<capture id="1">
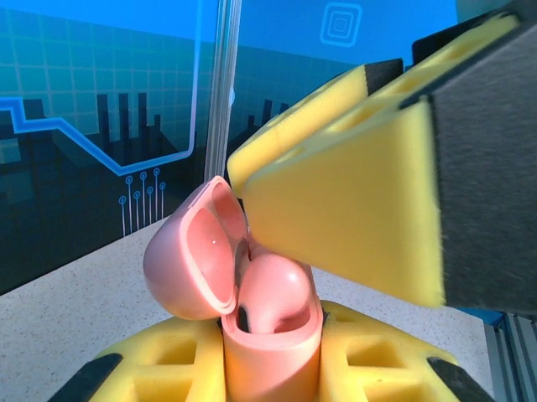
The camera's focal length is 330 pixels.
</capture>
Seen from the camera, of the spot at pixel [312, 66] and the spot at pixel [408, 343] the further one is the spot at pixel [312, 66].
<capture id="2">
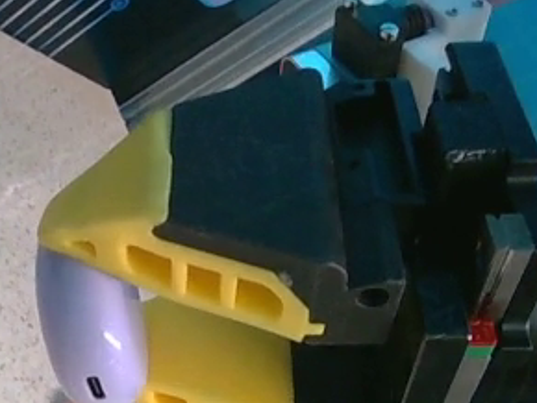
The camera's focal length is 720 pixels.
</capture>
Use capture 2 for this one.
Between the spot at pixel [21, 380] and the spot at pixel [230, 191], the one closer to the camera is the spot at pixel [230, 191].
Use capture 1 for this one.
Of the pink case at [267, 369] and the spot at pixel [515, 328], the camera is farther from the spot at pixel [515, 328].
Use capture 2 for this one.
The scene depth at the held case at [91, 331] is 15.2 centimetres.
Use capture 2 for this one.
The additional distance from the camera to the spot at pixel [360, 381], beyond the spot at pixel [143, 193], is 4.9 centimetres.
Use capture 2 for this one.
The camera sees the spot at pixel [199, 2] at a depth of 71.7 centimetres.
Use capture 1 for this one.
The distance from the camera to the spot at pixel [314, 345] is 6.9 centimetres.
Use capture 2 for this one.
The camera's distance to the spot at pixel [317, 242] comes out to 13.3 centimetres.
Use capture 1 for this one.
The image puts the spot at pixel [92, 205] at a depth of 60.2 centimetres.
